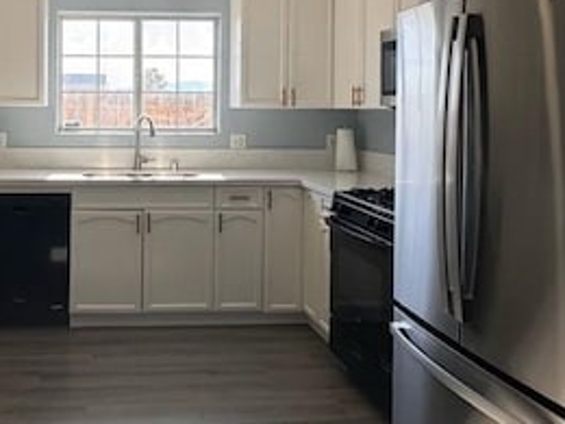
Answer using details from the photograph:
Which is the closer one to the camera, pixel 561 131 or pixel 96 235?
pixel 561 131

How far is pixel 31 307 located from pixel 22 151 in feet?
3.62

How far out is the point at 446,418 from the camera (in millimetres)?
2099

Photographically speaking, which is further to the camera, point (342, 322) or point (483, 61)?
point (342, 322)

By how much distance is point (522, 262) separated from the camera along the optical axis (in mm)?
1725

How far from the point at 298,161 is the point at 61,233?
70.4 inches

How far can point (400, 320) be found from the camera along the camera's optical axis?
2.37 m

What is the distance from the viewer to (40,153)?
4145 millimetres

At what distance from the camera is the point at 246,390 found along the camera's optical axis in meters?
3.18

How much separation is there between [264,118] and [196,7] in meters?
0.92

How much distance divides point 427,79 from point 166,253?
223 cm

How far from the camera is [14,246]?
3592 millimetres

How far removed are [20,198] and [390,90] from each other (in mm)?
2138

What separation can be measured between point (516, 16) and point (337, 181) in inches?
95.7

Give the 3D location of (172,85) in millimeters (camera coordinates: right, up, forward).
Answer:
(-772, 889, 4396)

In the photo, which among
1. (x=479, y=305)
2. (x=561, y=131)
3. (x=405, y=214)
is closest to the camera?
(x=561, y=131)

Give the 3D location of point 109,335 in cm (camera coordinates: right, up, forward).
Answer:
(-101, -71, 371)

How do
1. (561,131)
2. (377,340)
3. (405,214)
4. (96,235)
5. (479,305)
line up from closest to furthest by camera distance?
(561,131), (479,305), (405,214), (377,340), (96,235)

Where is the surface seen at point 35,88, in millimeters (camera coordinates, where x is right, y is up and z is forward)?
(-1548, 771, 3762)

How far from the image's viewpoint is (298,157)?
4668 millimetres

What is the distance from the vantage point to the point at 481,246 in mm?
1840

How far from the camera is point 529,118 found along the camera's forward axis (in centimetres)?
165
